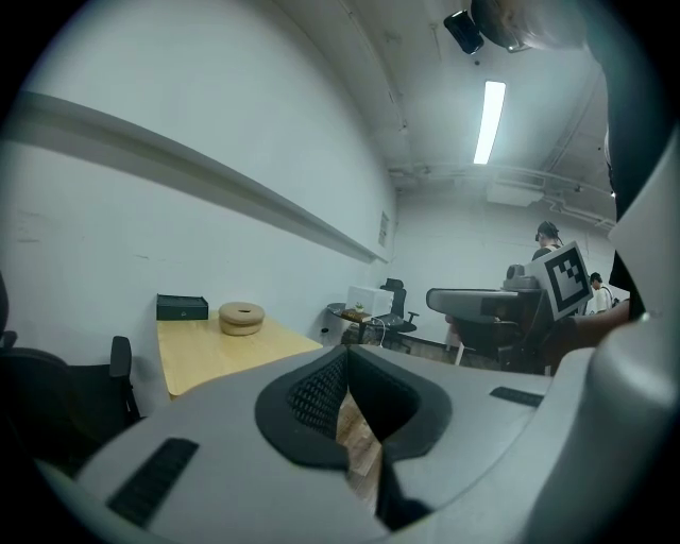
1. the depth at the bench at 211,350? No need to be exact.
44 cm
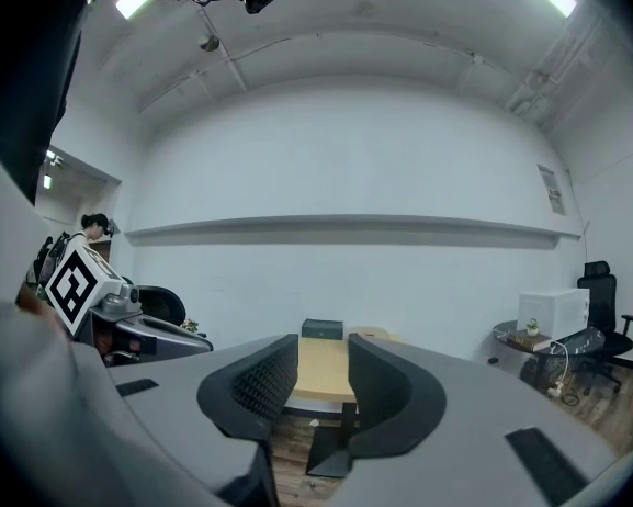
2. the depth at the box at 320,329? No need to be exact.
93 cm
